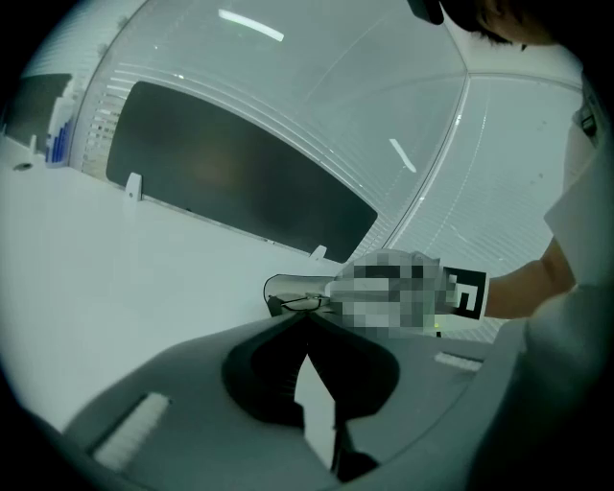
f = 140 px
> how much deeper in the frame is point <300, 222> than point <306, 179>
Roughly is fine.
5 cm
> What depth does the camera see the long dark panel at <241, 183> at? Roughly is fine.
30 cm
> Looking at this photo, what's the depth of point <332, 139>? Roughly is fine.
34 cm
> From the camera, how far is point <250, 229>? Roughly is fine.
36 cm
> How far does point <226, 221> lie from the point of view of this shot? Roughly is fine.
33 cm
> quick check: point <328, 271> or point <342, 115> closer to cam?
point <342, 115>
